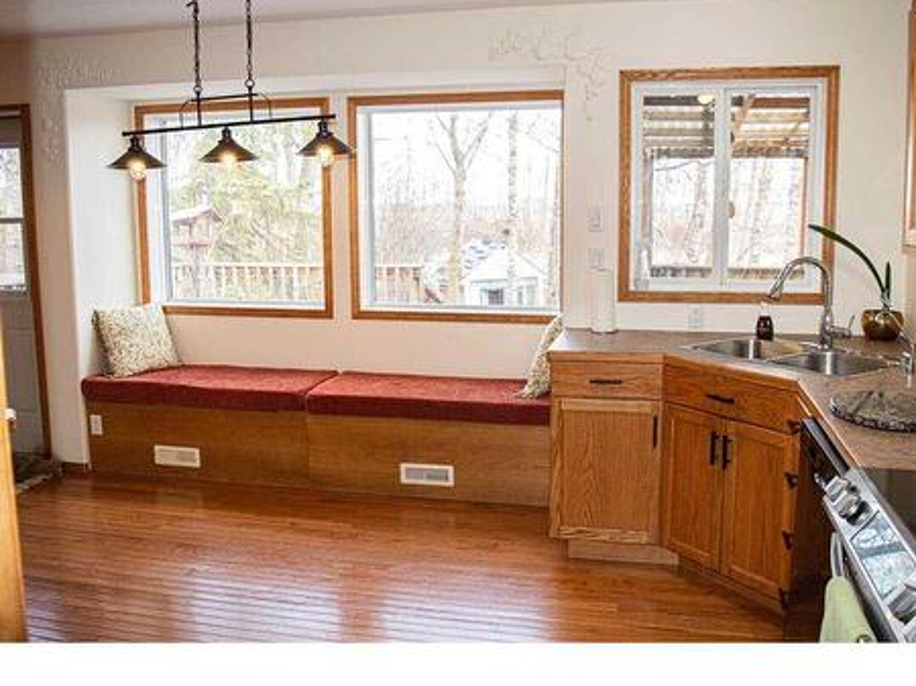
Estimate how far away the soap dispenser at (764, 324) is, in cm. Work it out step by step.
Opposite edges: (764, 302), (764, 341)
True span ≈ 16.7 cm
Apparent span = 341 − 302 = 39 px
Focal length ≈ 750 px
Distance = focal length × true span ÷ apparent span = 750 × 16.7 ÷ 39 = 321.2 cm
